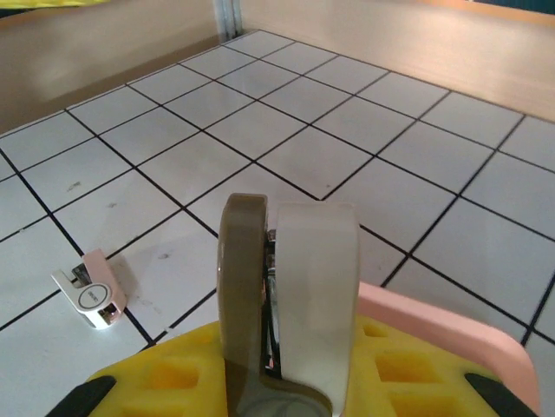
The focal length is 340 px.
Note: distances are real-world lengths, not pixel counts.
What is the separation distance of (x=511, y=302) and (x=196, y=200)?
11.69 inches

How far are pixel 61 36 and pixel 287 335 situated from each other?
2.097ft

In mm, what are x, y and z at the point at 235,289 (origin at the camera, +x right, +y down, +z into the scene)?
(-8, 15, 65)

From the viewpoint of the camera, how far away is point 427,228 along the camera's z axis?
1.053 feet

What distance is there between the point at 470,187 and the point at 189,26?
1.942ft

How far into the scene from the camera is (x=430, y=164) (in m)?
0.383

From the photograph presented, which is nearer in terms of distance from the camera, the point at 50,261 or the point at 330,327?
the point at 330,327

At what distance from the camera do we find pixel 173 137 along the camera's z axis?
443 millimetres

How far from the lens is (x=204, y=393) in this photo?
59 mm

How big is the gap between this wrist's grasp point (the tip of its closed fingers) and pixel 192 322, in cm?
19.4

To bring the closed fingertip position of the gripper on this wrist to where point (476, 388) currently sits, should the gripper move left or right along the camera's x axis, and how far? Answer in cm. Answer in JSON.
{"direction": "right", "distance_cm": 3.2}

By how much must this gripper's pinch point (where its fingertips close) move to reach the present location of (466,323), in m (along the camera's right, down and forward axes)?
(0.118, 0.036, 0.122)

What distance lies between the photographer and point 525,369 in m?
0.193

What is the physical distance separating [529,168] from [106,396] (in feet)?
1.461

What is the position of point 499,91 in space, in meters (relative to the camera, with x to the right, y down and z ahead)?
(0.297, -0.160, 0.452)

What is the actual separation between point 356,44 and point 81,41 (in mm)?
447

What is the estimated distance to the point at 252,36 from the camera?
0.667m

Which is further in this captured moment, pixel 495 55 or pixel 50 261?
pixel 495 55

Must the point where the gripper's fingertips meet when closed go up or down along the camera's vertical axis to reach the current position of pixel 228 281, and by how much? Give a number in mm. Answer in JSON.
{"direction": "up", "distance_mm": 21}

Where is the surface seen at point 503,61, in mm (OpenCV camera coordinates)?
(287, -191, 431)

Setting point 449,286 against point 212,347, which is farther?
point 449,286

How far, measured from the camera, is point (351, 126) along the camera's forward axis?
441mm

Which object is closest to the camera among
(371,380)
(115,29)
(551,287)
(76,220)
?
(371,380)

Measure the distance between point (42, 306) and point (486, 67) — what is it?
568mm

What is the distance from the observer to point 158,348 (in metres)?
0.074

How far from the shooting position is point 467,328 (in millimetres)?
216

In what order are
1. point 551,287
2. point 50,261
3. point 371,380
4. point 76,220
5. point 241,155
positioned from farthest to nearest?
point 241,155 → point 76,220 → point 50,261 → point 551,287 → point 371,380
